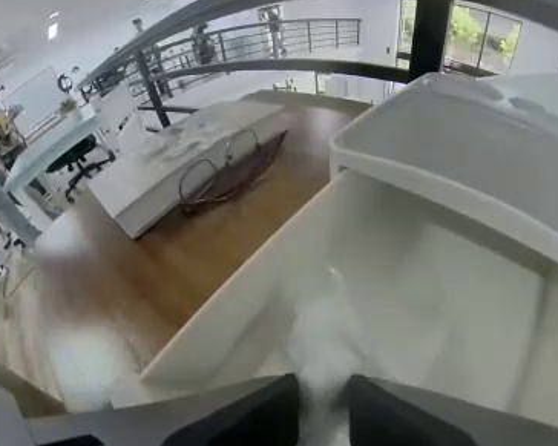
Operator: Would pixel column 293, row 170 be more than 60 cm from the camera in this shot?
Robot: no
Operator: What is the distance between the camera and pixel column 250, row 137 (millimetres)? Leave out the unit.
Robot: 331
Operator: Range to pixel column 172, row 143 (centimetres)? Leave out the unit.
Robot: 35.1
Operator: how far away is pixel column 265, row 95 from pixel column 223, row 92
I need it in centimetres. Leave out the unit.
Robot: 466.3
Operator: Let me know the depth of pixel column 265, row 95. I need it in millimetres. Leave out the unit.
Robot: 568
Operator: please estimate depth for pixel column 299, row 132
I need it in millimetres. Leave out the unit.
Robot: 380
